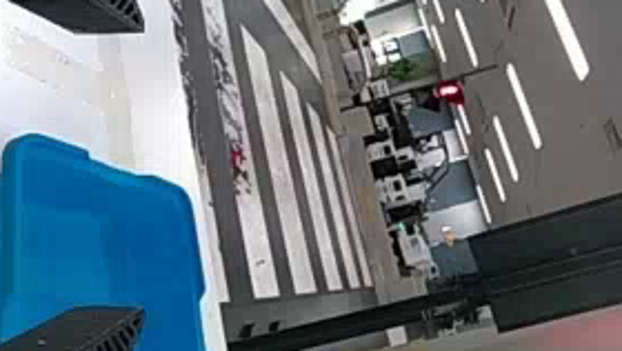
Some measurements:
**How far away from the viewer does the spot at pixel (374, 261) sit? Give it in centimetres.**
Around 708.0 centimetres

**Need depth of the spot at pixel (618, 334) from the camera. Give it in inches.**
Around 80.7 inches

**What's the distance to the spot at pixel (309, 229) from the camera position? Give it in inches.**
Around 167.3 inches

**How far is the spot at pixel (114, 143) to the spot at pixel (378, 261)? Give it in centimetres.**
Around 678.9 centimetres

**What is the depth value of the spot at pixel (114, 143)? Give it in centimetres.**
Around 57.1 centimetres

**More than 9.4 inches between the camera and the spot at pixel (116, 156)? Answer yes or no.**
Yes

